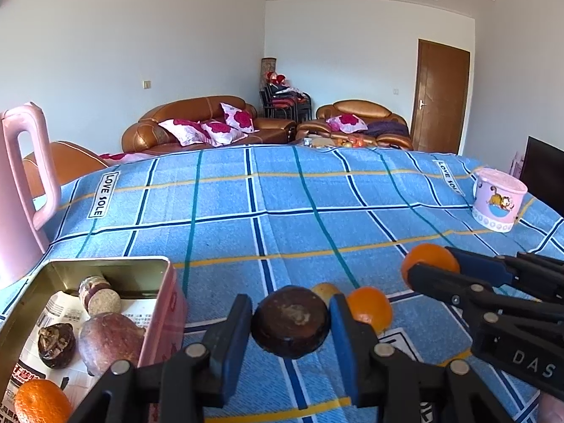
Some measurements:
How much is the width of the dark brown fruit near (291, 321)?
34 mm.
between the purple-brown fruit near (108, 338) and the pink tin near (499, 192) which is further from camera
The pink tin.
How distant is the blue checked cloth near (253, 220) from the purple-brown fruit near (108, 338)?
220 mm.
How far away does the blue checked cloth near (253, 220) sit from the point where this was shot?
311 mm.
